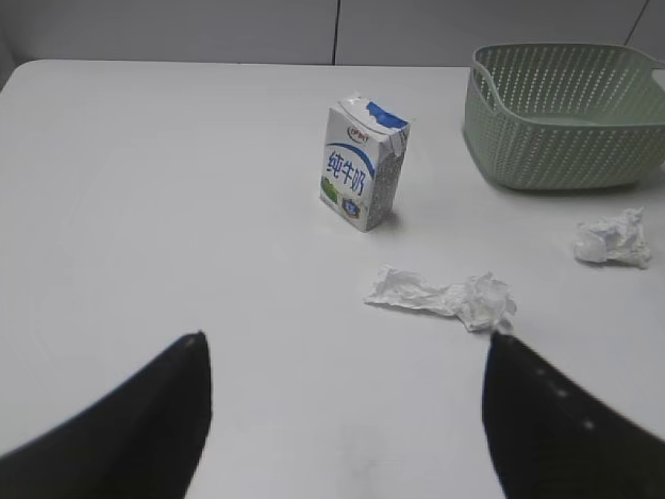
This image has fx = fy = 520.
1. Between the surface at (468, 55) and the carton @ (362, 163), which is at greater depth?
the surface at (468, 55)
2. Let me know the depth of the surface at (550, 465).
~8.8 centimeters
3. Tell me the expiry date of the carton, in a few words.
Can't tell from the photo.
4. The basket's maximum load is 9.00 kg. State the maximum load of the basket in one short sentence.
The basket's maximum load is 9.00 kg.
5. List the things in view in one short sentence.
A white-and-blue carton, a grey-green basket and two crumpled white pieces of thin material are on a white table, with dark gripper fingers at the bottom edge.
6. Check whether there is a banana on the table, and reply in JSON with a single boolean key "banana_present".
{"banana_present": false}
